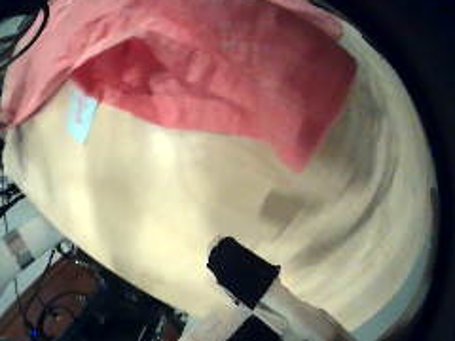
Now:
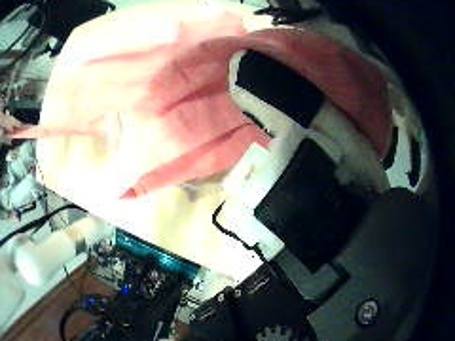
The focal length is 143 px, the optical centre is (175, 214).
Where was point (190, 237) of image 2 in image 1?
[158, 277]
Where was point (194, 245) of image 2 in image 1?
[165, 288]
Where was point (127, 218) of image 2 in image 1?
[70, 227]
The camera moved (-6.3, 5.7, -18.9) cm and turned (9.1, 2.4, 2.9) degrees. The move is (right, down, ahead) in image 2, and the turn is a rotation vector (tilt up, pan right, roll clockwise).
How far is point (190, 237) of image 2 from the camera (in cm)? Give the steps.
Match in image 1: (158, 277)
Lens distortion: small
Corrected for the turn = (158, 277) rotated by (-9.1, -2.4, -2.9) degrees = (154, 308)
Parallax in y = 308 - 237 = 71 px
Pixels from centre = 308 - 214 = 94 px
Depth = (focal length * move down - pixels from centre * move ahead) / parallax = (143 * 5.7 - 94 * (-18.9)) / 71 = (815.1 - (-1776.6)) / 71 = 2591.7 / 71 = 36.5 cm
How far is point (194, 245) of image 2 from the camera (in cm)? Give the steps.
Match in image 1: (165, 288)
Lens distortion: too large to triangulate
Depth by eye: about 36.2 cm
